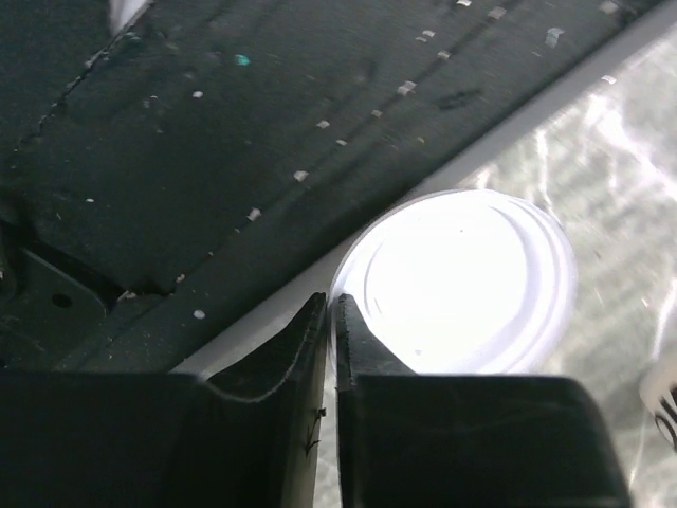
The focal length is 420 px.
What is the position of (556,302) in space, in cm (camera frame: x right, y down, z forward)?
(8.5, 2.1, 16.8)

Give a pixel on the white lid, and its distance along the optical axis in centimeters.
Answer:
(460, 286), 15.9 centimeters

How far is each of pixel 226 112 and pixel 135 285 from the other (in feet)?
0.235

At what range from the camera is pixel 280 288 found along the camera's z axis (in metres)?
0.160

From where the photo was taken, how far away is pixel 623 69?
0.421 ft

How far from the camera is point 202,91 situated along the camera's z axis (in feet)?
0.377

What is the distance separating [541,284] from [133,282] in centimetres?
15.3

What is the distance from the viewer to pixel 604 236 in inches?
6.37

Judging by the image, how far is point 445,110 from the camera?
0.130 metres

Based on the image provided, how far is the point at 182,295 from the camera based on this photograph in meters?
0.157

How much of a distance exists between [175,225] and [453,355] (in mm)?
119

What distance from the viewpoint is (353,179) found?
0.460 ft

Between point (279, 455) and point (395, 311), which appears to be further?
point (395, 311)

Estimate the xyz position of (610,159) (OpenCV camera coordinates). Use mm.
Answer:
(93, -32, 144)

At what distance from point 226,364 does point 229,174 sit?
84 millimetres

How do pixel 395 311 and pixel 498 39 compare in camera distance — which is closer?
pixel 498 39

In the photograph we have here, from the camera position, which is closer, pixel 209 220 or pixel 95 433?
pixel 95 433

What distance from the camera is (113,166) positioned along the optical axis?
0.401 ft
